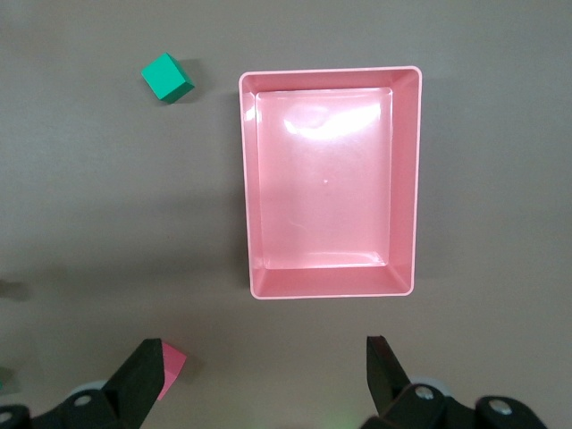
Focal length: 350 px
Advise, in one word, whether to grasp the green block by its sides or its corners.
Sides
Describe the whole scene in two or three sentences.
An empty pink rectangular tray sits on a plain grey surface, with a green block to its upper left. Black gripper fingers reach in from the bottom of the view, and a pink object is partly visible beside the left one. Soft shadows fall across the surface, and bright light reflects off the inside of the tray.
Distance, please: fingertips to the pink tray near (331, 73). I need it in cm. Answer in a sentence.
It's 39.1 cm.
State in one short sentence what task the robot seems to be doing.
It seems to be sorting or gathering small blocks, perhaps to put them in the tray.
